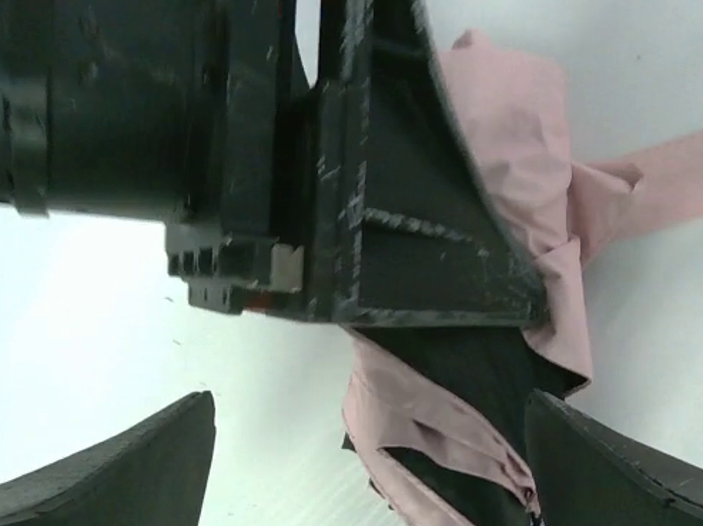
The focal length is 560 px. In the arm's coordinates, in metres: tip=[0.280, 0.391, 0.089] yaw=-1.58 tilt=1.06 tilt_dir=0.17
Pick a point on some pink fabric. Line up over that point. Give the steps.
Pink fabric: pixel (568, 210)
Where the gripper would land: (394, 408)
Offset right in the image: about 0.055 m
Offset up in the image: about 0.074 m
Image right, in the arm's axes = (cos(yaw), sin(yaw)) = (cos(-1.58), sin(-1.58)) = (-0.009, -1.000)
Image up, in the arm's axes = (-sin(yaw), cos(yaw)) = (1.000, -0.009)
Move = offset right * image right + offset up * image up = 0.055 * (-0.009, -1.000) + 0.074 * (1.000, -0.009) = (0.074, -0.056) m
Goal = tip + move = (0.280, 0.391) + (0.074, -0.056) = (0.354, 0.335) m
Length of the move = sqrt(0.074^2 + (-0.056)^2) = 0.093 m
Lined up to begin with (within 0.02 m)? 0.093 >= 0.02, so no
